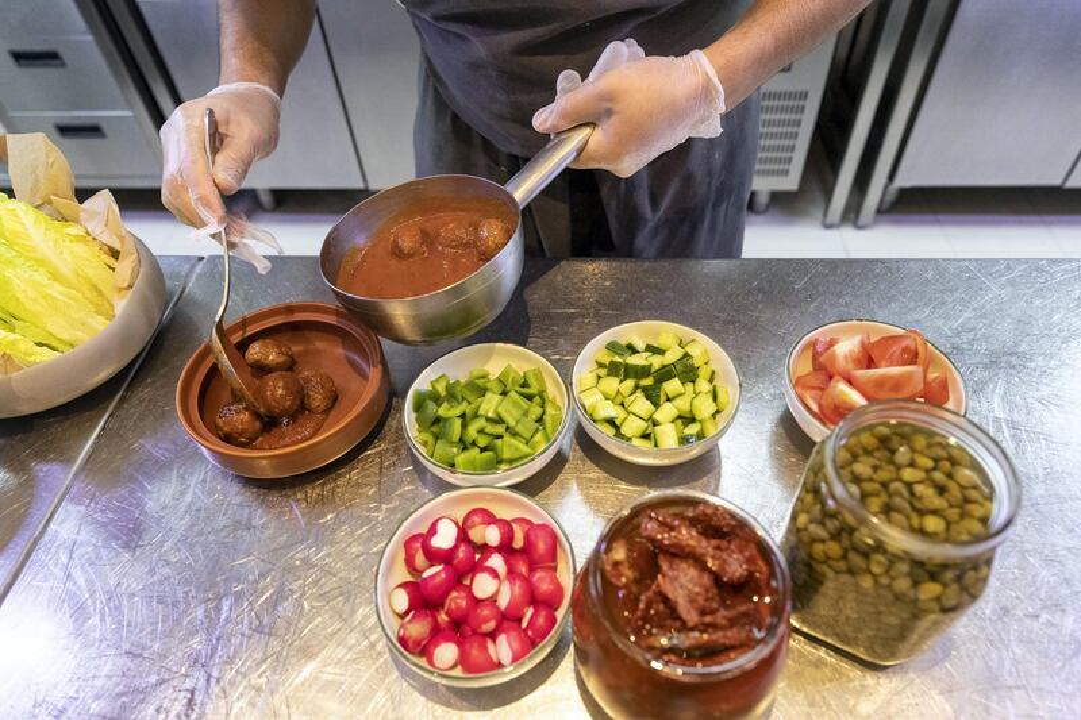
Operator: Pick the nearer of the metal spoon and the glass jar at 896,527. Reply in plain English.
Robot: The glass jar is the nearer one.
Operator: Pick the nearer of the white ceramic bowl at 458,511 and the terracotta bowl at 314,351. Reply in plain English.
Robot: The white ceramic bowl is the nearer one.
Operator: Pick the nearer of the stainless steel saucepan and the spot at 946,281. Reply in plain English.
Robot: The stainless steel saucepan is the nearer one.
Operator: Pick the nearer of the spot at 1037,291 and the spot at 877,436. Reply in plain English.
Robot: The spot at 877,436 is the nearer one.
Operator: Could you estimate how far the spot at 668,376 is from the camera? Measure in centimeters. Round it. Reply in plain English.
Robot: Somewhere near 66 cm.
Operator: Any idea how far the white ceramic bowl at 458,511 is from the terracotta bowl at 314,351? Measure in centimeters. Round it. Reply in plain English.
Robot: Approximately 20 cm.
